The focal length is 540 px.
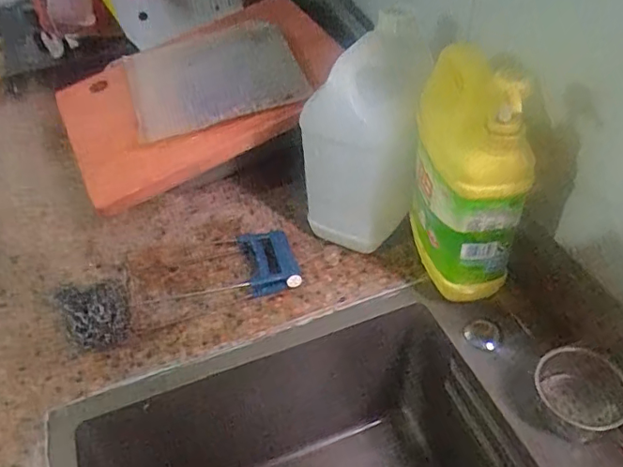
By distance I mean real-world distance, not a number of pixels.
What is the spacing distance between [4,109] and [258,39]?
0.56 meters

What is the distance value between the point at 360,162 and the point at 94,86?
397 millimetres

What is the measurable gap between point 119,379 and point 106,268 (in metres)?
0.14

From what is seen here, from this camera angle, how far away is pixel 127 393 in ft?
1.64

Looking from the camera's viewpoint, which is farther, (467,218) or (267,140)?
(267,140)

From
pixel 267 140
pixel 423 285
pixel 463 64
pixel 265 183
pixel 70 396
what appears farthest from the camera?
pixel 265 183

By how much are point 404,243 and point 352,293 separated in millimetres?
98

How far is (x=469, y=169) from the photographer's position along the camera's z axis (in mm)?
423

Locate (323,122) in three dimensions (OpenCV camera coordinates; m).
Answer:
(0.011, -0.102, 0.498)

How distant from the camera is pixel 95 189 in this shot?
67.8 cm

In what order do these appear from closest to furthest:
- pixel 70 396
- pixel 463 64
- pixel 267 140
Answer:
pixel 463 64 < pixel 70 396 < pixel 267 140

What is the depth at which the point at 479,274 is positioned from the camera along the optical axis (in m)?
0.51

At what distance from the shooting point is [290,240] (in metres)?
0.62

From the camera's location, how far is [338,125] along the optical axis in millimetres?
496

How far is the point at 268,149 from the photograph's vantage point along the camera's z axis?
64.6cm

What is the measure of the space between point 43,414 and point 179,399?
0.12 meters

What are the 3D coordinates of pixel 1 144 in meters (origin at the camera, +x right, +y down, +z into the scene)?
(-0.531, -0.152, 0.928)

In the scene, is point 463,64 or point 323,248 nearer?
point 463,64

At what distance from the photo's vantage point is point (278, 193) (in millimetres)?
696

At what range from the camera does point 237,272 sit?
1.932 ft

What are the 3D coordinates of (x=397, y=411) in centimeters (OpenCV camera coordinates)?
(10.4, 21.6, 65.9)

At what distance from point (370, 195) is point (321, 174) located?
55mm
